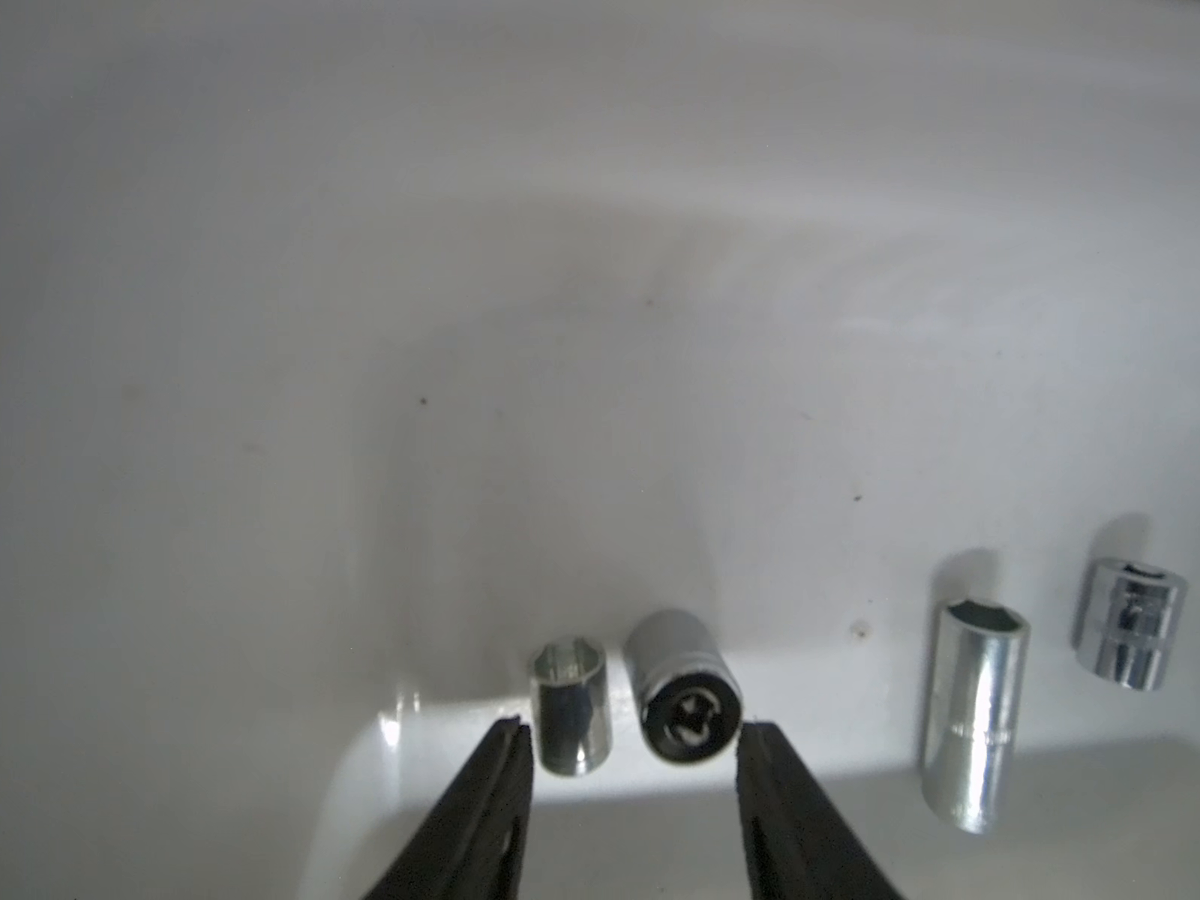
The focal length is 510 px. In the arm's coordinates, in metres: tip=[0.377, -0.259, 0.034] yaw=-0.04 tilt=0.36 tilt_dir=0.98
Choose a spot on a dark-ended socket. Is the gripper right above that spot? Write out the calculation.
Dark-ended socket: at (688, 706)
Where the gripper would land: (626, 722)
Gap right in the image ≈ 0.010 m
Gap up in the image ≈ 0.009 m
Image right, in the arm's axes = (cos(yaw), sin(yaw)) = (cos(-0.04), sin(-0.04)) = (0.999, -0.040)
Image up, in the arm's axes = (-sin(yaw), cos(yaw)) = (0.040, 0.999)
Move = gap right * image right + gap up * image up = 0.010 * (0.999, -0.040) + 0.009 * (0.040, 0.999) = (0.010, 0.009) m
Target = tip + move = (0.377, -0.259) + (0.010, 0.009) = (0.387, -0.250) m
Distance to move = sqrt(0.010^2 + 0.009^2) = 0.013 m
Lined up (within 0.02 m)? 0.013 < 0.02, so yes
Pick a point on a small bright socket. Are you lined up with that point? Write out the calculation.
Small bright socket: at (574, 706)
Where the gripper would land: (626, 722)
Gap right in the image ≈ -0.010 m
Gap up in the image ≈ 0.008 m
Image right, in the arm's axes = (cos(yaw), sin(yaw)) = (cos(-0.04), sin(-0.04)) = (0.999, -0.040)
Image up, in the arm's axes = (-sin(yaw), cos(yaw)) = (0.040, 0.999)
Move = gap right * image right + gap up * image up = -0.010 * (0.999, -0.040) + 0.008 * (0.040, 0.999) = (-0.010, 0.008) m
Target = tip + move = (0.377, -0.259) + (-0.010, 0.008) = (0.367, -0.251) m
Distance to move = sqrt((-0.010)^2 + 0.008^2) = 0.013 m
Lined up (within 0.02 m)? 0.013 < 0.02, so yes
